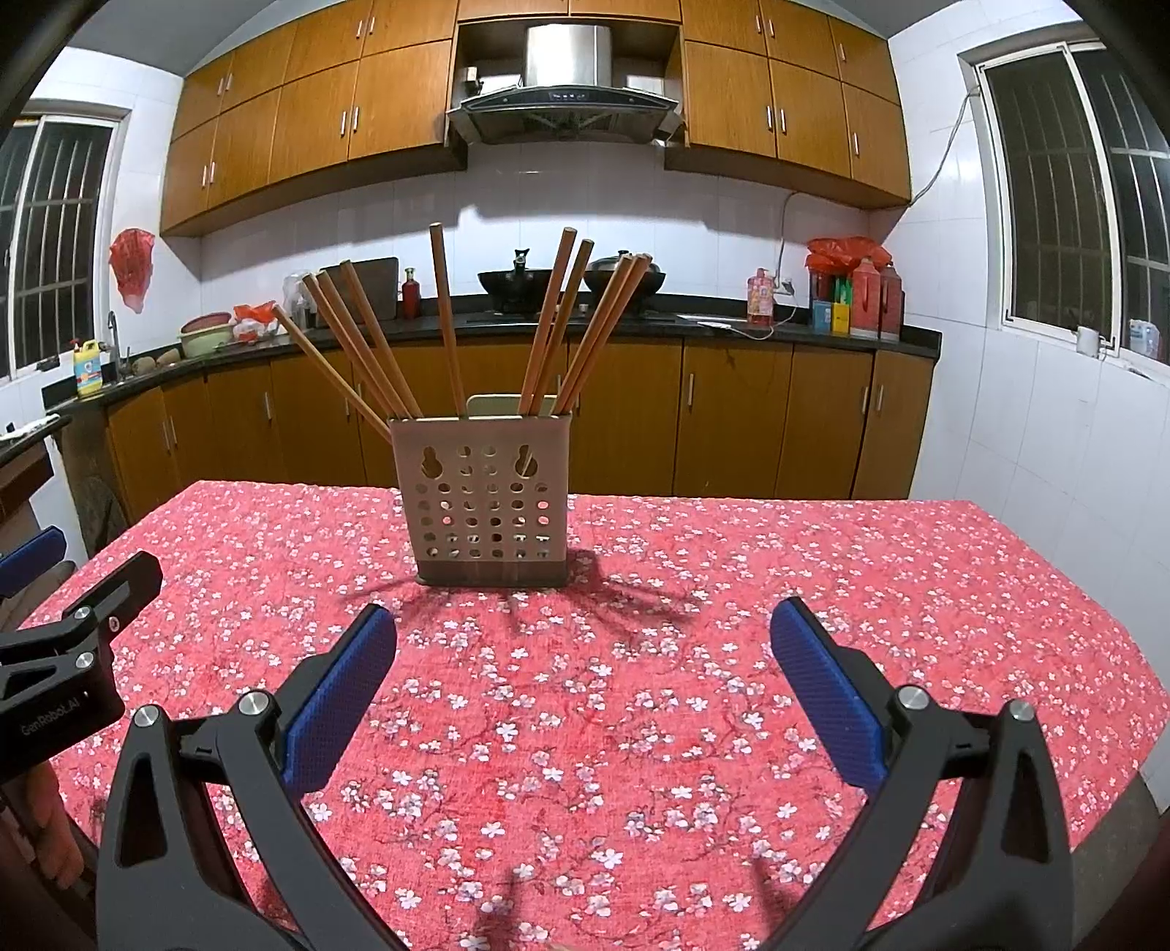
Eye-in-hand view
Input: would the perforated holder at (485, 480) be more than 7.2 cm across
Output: yes
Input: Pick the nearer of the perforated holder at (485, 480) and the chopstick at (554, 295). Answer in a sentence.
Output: From the camera's viewpoint, the closer of the perforated holder at (485, 480) and the chopstick at (554, 295) is the chopstick.
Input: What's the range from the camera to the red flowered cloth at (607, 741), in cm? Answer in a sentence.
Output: The red flowered cloth at (607, 741) is at a depth of 21.9 cm.
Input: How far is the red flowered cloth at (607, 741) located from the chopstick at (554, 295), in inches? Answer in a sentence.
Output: The real-world distance between the red flowered cloth at (607, 741) and the chopstick at (554, 295) is approximately 9.8 in.
